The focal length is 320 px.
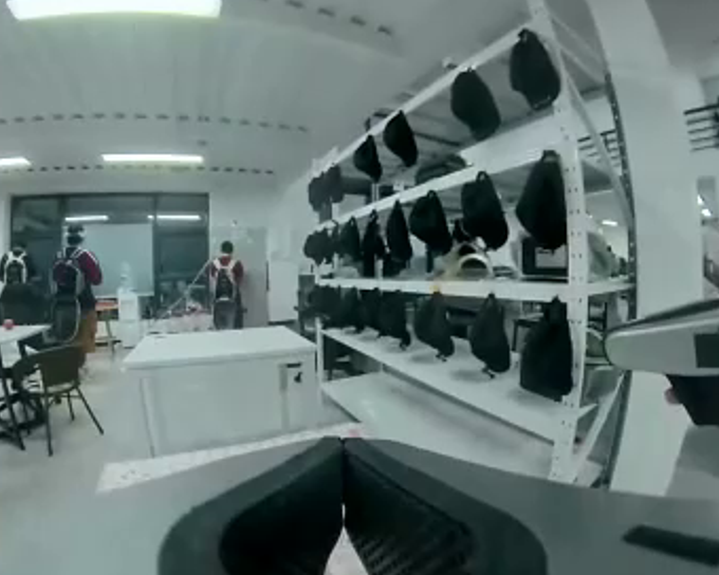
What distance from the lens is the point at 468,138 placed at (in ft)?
5.773

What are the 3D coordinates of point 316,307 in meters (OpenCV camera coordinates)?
(-0.317, 0.148, 2.319)

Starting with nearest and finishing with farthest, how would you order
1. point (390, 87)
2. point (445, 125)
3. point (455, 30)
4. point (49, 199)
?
point (445, 125)
point (455, 30)
point (390, 87)
point (49, 199)

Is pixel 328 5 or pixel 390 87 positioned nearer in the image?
pixel 328 5

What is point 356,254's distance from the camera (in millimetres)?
1853

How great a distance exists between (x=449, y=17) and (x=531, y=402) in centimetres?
243.9

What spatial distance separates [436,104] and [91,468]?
269.3cm

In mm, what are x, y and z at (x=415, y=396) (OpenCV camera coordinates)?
(406, 782, 2219)

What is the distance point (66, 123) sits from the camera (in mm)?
2481

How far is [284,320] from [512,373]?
430.3 centimetres

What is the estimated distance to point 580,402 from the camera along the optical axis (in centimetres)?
93.3

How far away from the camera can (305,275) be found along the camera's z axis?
17.621 feet

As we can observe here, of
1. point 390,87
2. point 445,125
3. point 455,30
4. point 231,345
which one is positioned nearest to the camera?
point 231,345

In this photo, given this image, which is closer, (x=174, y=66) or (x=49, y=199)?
(x=174, y=66)

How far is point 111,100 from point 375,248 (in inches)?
122.52

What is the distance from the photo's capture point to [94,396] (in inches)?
90.34

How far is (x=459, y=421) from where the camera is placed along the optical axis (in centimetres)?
179.7

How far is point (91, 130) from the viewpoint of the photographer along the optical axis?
2708mm

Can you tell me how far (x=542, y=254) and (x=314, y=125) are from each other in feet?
11.163

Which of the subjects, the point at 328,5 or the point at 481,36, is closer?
the point at 328,5

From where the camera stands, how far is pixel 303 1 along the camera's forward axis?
64.62 inches

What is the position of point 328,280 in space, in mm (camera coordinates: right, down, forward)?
(-219, -53, 2267)

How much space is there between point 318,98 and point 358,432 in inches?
127.03
